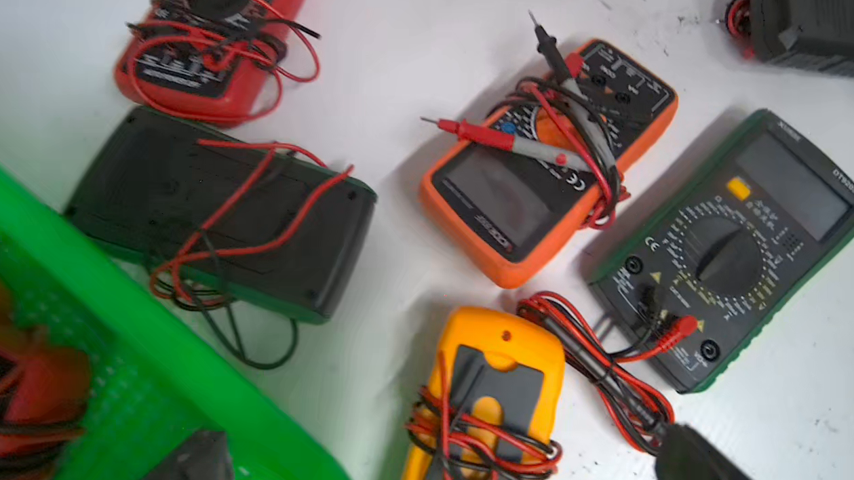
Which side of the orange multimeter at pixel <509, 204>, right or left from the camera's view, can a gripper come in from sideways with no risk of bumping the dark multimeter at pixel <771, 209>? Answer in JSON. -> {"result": "left"}
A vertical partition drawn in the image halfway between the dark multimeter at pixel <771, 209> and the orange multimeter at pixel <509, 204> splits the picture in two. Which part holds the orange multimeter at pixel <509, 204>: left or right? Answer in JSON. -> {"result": "left"}
